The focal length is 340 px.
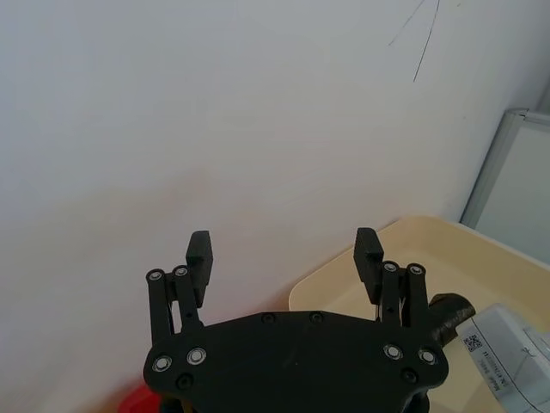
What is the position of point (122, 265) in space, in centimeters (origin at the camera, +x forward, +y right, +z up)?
(25.9, -11.8, -4.2)

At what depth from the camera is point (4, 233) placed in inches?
7.77

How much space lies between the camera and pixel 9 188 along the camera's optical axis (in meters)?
0.189

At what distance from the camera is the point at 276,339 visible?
10.7 cm

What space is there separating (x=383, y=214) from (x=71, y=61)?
0.454 metres

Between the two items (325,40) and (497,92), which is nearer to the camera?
(325,40)

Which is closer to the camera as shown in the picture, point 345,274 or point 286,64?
point 286,64

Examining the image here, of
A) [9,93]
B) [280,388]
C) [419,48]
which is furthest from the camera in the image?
[419,48]

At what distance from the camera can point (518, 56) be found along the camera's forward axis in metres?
0.625

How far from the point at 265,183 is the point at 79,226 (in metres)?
0.160

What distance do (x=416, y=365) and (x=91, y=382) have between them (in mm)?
295

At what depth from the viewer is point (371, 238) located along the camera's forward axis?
16.5 cm

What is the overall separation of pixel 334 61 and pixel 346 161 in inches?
4.74

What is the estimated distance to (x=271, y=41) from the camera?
0.259 m

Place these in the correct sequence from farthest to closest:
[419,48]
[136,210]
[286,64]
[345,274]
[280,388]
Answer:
1. [345,274]
2. [419,48]
3. [286,64]
4. [136,210]
5. [280,388]

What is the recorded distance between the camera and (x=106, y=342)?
0.920 ft

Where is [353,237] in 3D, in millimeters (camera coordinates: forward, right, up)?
(494, 114, -40)

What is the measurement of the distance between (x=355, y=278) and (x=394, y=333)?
420mm

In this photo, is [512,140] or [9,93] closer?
[9,93]

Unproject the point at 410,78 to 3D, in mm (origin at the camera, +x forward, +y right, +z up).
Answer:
(411, 164, 161)

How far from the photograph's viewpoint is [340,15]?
0.293 meters

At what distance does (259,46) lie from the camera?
254mm

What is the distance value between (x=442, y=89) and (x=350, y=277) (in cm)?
30.1
